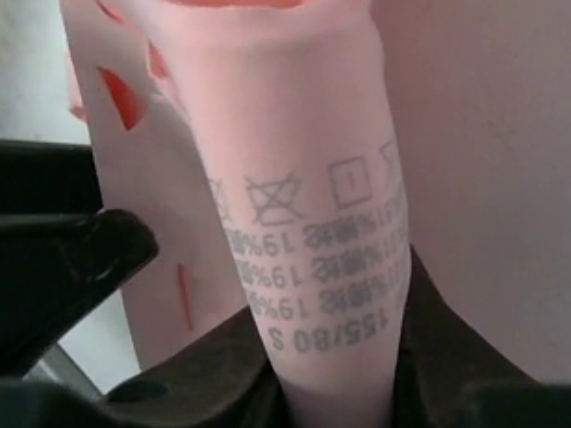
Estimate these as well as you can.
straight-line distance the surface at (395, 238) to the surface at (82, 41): 10.8cm.
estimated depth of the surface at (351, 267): 8.1cm.
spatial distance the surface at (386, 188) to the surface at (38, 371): 28.6cm.
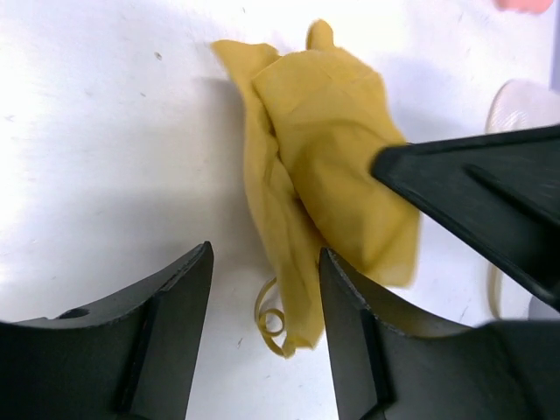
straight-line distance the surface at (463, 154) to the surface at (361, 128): 4.2cm.
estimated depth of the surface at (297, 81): 15.6cm.
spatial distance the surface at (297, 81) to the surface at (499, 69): 39.1cm.
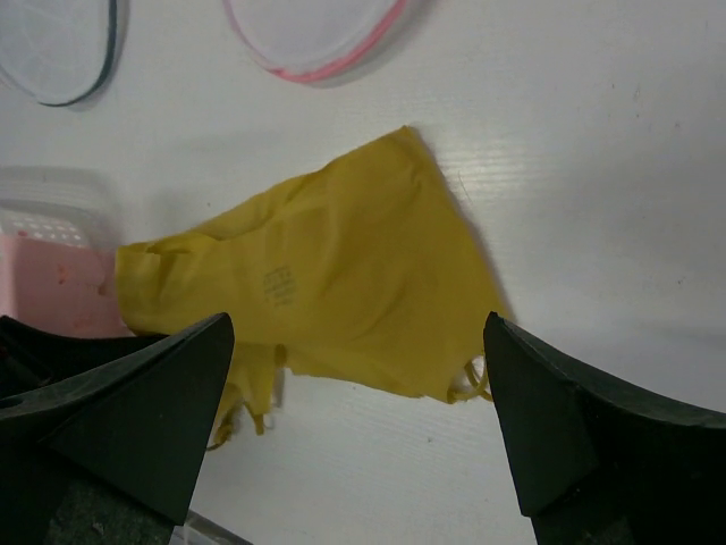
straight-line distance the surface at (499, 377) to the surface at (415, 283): 12.9cm.
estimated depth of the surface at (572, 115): 21.7cm.
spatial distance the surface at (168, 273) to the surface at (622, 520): 31.9cm.
